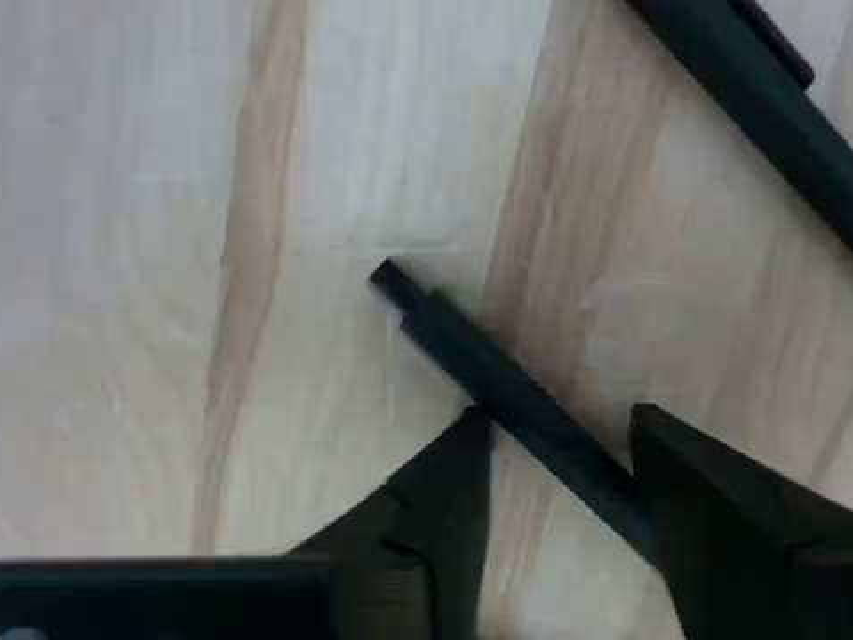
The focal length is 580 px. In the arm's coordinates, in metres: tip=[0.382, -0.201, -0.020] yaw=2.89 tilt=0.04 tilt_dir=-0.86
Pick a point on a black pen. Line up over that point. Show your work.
Black pen: pixel (462, 356)
Going straight down, the gripper lands at: (557, 427)
Gap right in the image ≈ -0.016 m
Gap up in the image ≈ 0.021 m
Image right, in the arm's axes = (cos(yaw), sin(yaw)) = (cos(2.89), sin(2.89)) = (-0.969, 0.249)
Image up, in the arm's axes = (-sin(yaw), cos(yaw)) = (-0.249, -0.969)
Move = gap right × image right + gap up × image up = -0.016 × (-0.969, 0.249) + 0.021 × (-0.249, -0.969) = (0.010, -0.024) m
Target = tip + move = (0.382, -0.201) + (0.010, -0.024) = (0.392, -0.225) m
Distance to move = √(0.010² + (-0.024)²) = 0.026 m
Lined up to begin with (within 0.02 m)? 0.026 ≥ 0.02, so no
